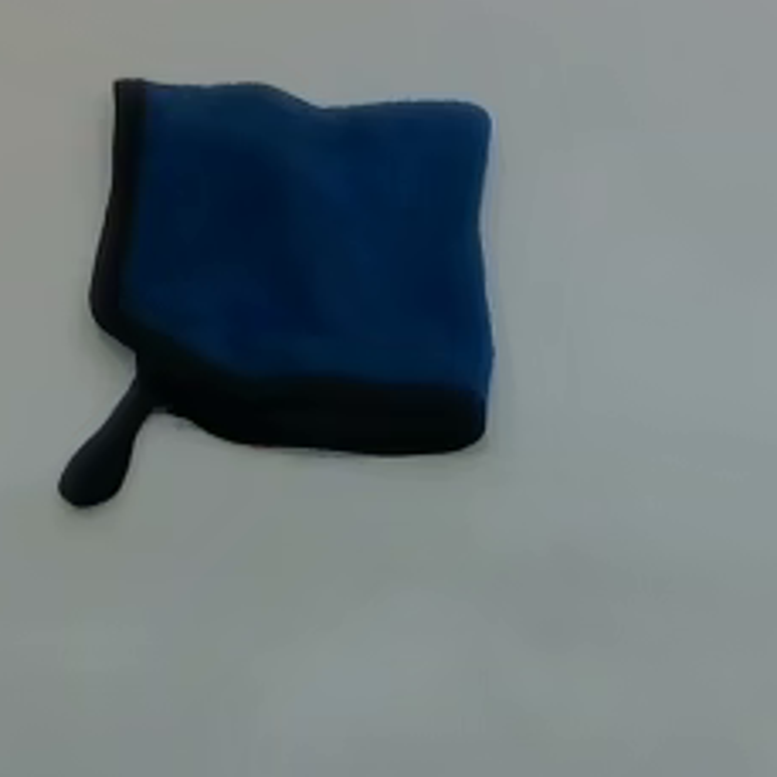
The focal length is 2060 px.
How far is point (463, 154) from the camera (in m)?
0.601
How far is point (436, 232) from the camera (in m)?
0.587
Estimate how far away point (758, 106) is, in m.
0.623
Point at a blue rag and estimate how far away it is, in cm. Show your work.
Location: (290, 286)
Opposite edges: (91, 292), (485, 304)
Size in the image = √((485 − 91)² + (304 − 292)²) = 394 px
Real size ≈ 11.1 cm
Depth = focal length × real size ÷ size in the image = 2060 × 11.1 ÷ 394 = 58.0 cm
